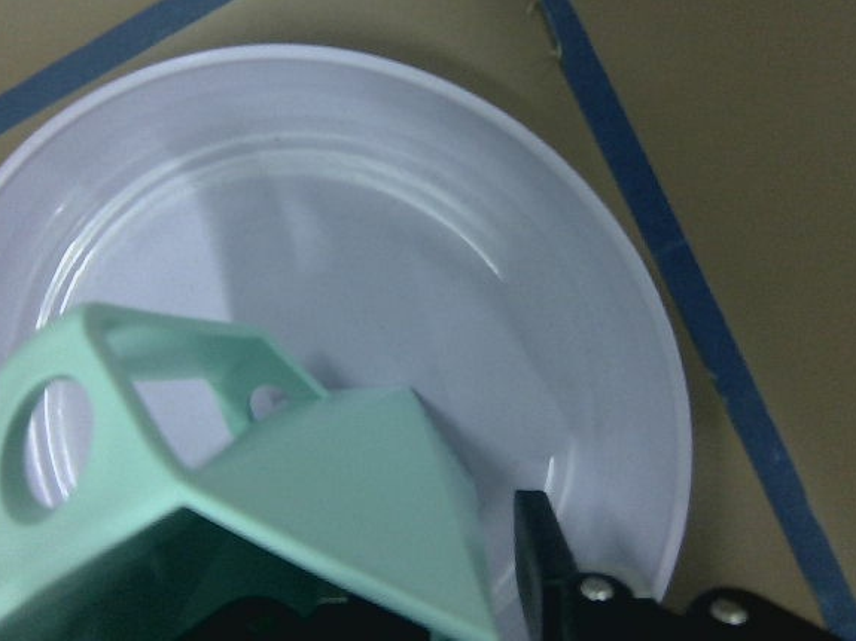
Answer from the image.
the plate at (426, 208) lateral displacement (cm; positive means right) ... -1.0
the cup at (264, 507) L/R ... left
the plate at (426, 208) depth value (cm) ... 18.3
